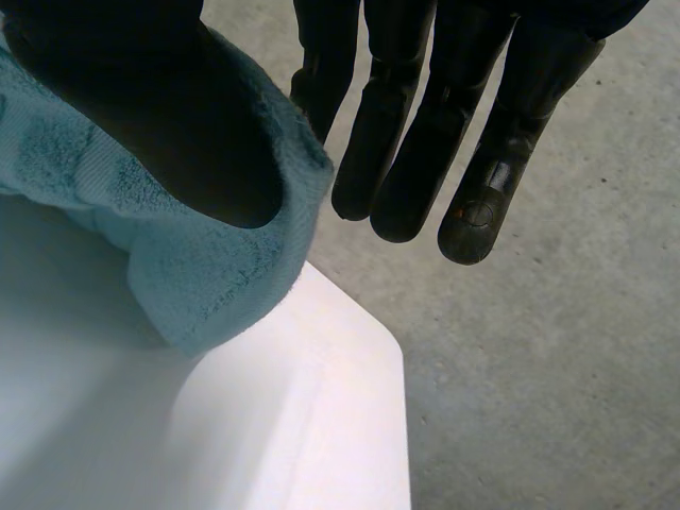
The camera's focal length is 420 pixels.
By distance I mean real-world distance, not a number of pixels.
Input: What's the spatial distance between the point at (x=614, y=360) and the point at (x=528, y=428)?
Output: 18.3 centimeters
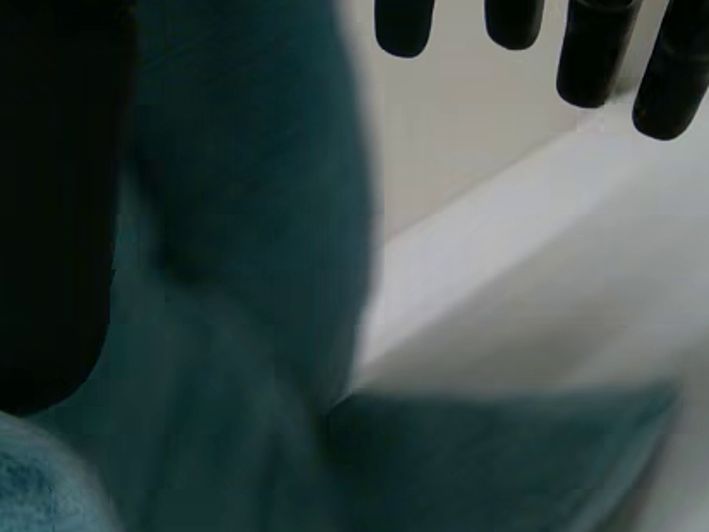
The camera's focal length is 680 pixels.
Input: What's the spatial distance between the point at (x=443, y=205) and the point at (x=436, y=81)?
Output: 13.3 centimeters
